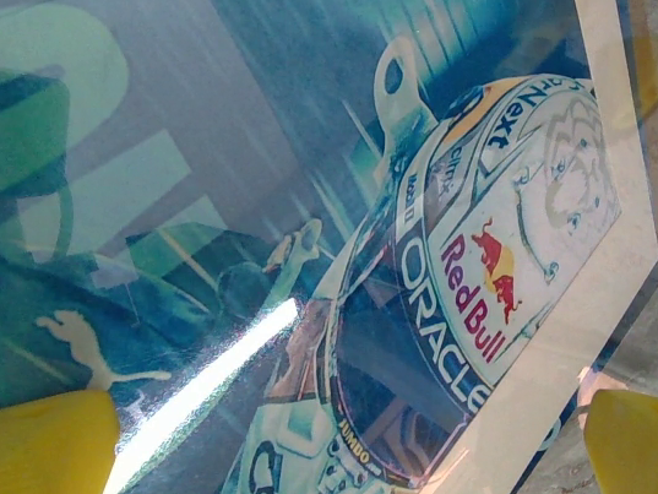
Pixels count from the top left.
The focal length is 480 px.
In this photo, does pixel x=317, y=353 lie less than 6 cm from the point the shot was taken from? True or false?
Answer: False.
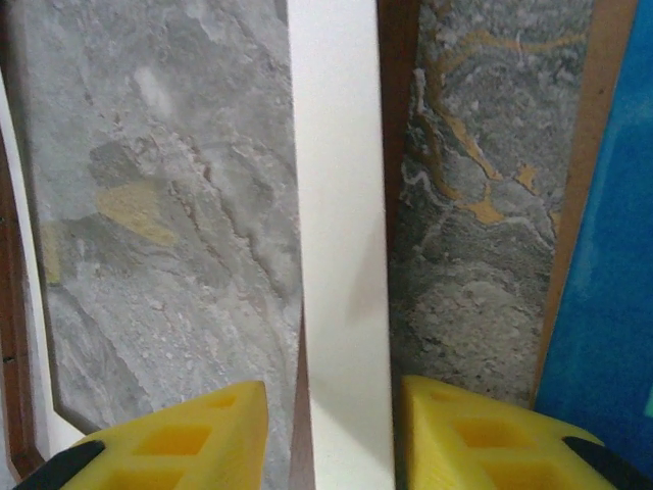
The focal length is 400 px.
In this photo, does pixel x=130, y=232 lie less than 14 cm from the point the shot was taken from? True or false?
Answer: False.
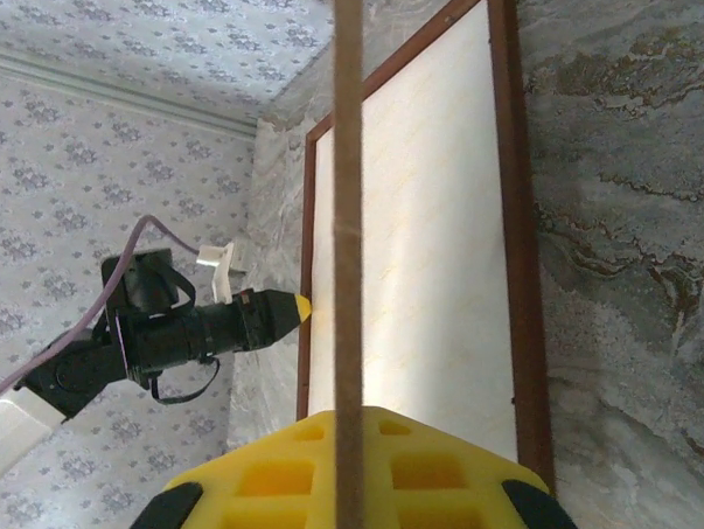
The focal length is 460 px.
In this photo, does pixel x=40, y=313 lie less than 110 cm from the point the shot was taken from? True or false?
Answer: True.
